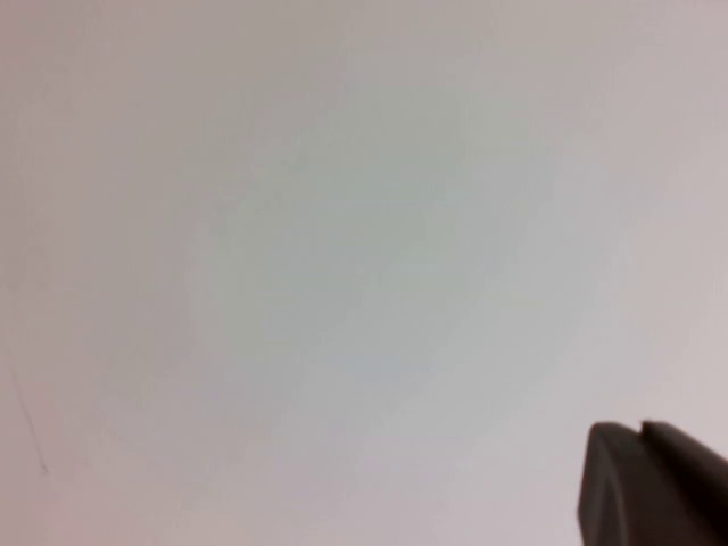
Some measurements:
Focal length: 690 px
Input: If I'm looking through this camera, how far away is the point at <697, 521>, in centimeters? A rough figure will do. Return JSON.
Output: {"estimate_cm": 8}
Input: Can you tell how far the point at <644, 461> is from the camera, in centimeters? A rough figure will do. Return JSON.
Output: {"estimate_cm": 10}
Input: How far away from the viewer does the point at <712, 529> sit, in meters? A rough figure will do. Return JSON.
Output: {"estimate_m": 0.08}
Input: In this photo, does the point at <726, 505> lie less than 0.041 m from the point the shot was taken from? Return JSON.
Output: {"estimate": false}
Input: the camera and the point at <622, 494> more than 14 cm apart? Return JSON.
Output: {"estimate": false}
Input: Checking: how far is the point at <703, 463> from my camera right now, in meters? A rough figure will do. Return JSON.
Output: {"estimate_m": 0.10}
